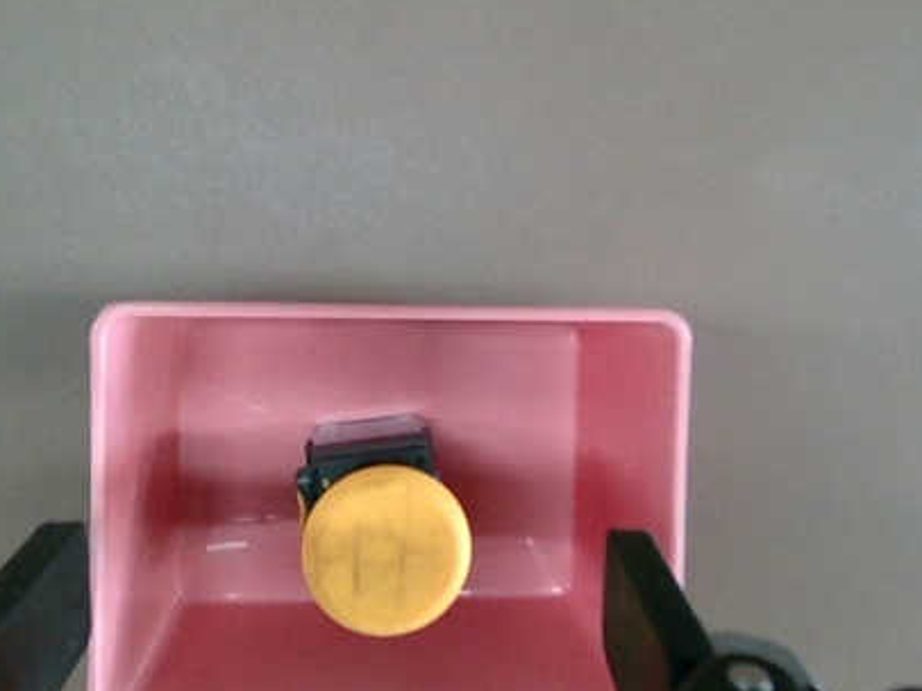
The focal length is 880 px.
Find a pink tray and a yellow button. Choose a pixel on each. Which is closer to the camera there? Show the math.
Pink tray: pixel (555, 410), depth ≈ 28.5 cm
Yellow button: pixel (389, 535), depth ≈ 19.7 cm
Compare the depths: 19.7 < 28.5
Answer: yellow button
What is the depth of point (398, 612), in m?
0.20
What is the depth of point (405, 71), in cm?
28.1
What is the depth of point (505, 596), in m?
0.28
